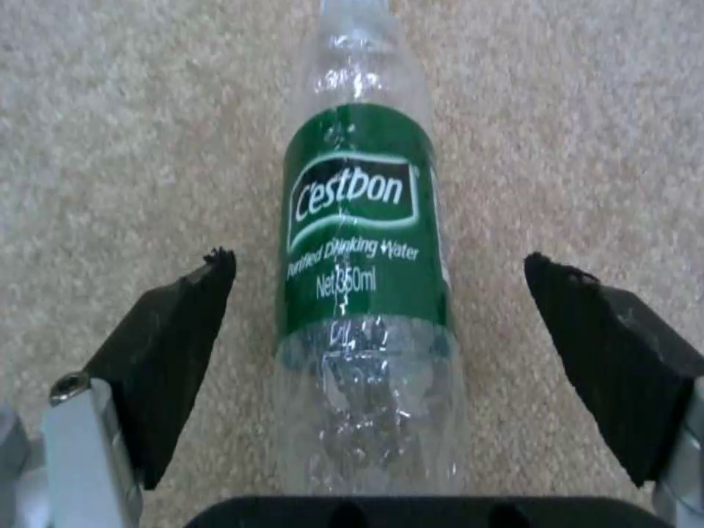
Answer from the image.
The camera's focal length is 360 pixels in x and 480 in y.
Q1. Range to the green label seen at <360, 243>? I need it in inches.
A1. 3.9 in

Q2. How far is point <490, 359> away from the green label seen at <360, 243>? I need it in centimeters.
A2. 8.5 cm

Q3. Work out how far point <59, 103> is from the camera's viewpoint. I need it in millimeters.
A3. 171 mm

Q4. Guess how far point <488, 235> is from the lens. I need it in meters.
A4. 0.168 m

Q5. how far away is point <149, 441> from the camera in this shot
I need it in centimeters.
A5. 7.5 cm

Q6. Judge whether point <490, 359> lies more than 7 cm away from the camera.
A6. Yes

